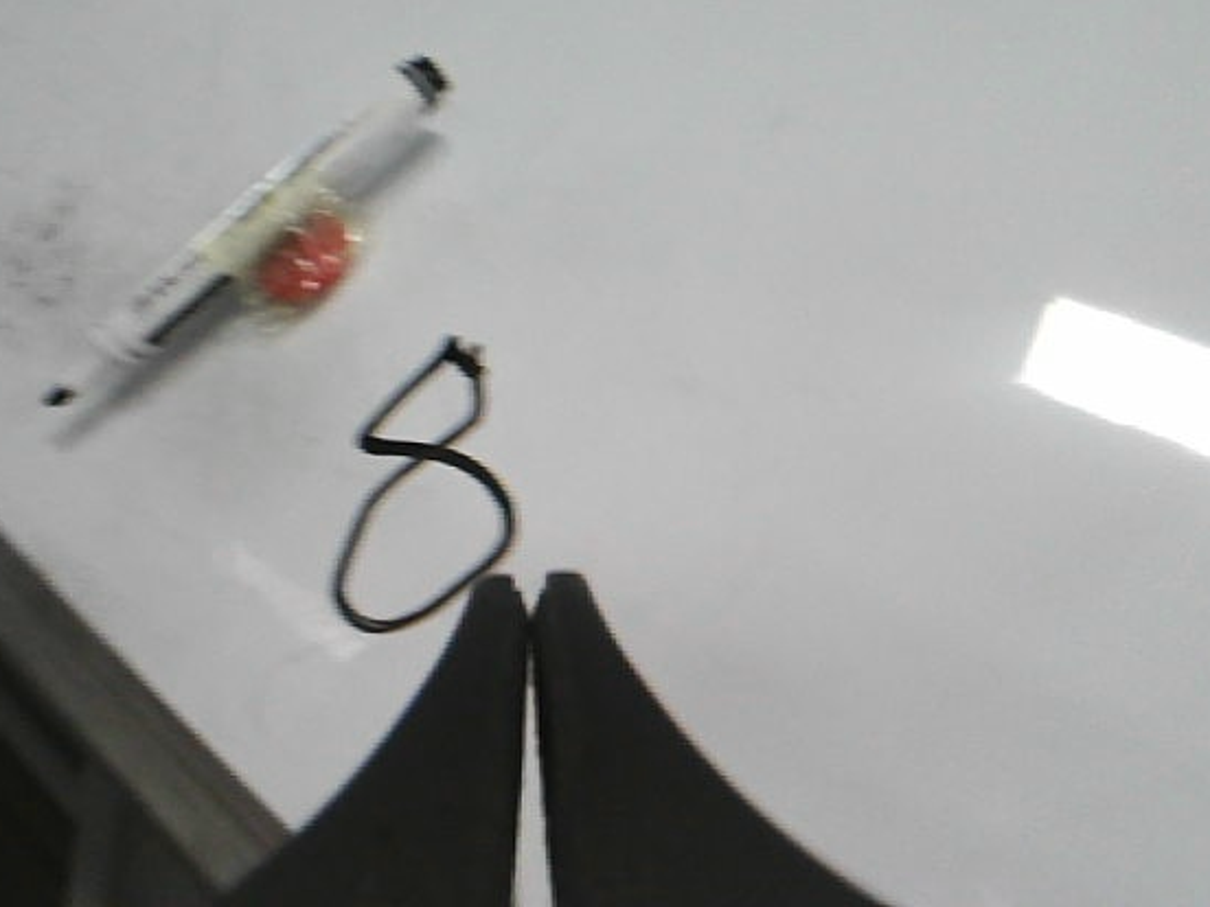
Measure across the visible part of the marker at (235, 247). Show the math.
Physical size: about 14.7 cm
Opposite edges: (44, 403), (443, 78)
Size in pixels = sqrt((443 - 44)^2 + (403 - 78)^2) = 515 px
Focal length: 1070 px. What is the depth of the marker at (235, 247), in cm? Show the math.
Depth = focal length * physical size / size in pixels = 1070 * 14.7 / 515 = 30.5 cm
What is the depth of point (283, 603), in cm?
26.5
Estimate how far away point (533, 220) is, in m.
0.292
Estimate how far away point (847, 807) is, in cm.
20.4
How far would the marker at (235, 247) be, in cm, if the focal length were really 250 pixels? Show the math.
Depth = focal length * physical size / size in pixels = 250 * 14.7 / 515 = 7.1 cm
